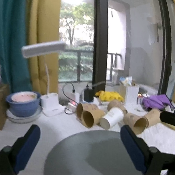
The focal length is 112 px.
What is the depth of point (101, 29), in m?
0.58
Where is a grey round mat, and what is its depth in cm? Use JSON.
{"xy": [92, 163], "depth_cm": 25.7}
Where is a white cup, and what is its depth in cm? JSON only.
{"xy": [112, 117], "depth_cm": 39.7}
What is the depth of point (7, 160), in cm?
5.6
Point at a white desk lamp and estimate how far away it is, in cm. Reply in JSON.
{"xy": [50, 104], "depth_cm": 52.3}
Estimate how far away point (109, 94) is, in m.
0.61
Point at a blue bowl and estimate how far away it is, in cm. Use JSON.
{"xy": [23, 105], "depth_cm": 39.5}
